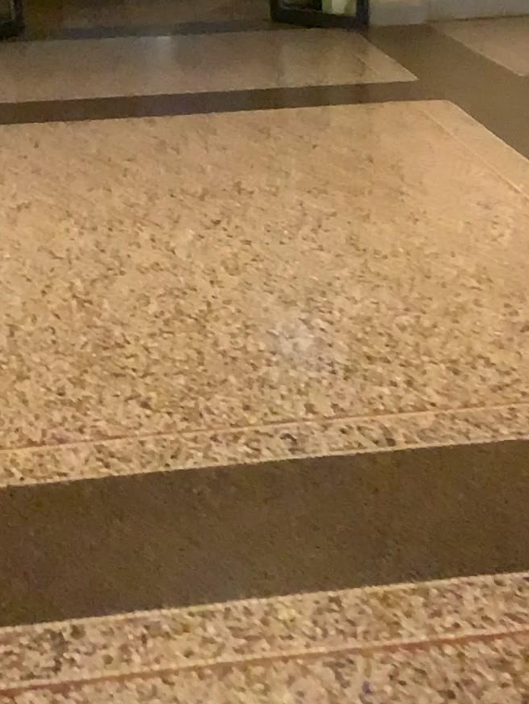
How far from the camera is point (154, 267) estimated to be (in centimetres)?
419

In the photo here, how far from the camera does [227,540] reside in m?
2.68

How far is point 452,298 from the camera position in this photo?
3.88 metres

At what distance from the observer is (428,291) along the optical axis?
3.93m

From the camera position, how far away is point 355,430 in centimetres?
311

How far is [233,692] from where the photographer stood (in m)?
2.22

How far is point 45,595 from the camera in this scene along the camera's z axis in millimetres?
2500

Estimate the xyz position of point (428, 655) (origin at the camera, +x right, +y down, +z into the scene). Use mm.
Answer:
(286, 530, 2302)

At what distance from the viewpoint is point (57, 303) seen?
3.92 meters

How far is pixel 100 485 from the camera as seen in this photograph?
9.55 ft
